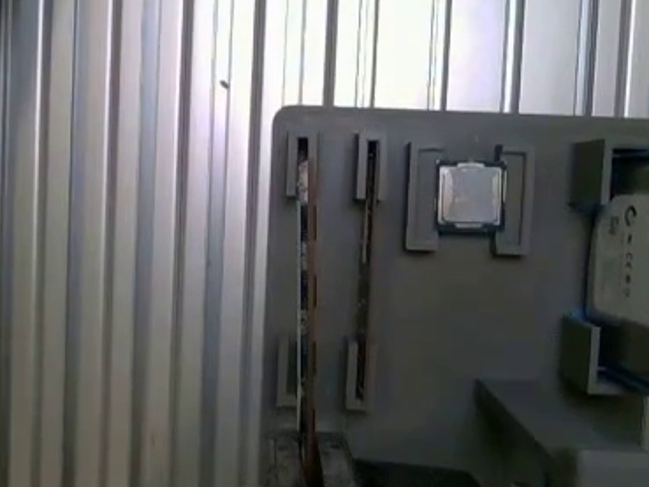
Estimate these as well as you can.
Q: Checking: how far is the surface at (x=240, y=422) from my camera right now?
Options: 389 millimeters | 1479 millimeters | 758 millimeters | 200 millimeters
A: 389 millimeters
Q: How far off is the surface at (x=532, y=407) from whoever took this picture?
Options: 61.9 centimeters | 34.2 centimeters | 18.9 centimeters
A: 34.2 centimeters
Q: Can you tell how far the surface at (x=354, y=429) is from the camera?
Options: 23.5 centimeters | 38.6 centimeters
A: 38.6 centimeters
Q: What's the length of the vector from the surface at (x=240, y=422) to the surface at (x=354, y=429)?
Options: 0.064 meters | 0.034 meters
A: 0.064 meters
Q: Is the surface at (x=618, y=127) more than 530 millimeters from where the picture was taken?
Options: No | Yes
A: No
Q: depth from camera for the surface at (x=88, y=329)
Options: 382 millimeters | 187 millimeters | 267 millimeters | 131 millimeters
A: 382 millimeters
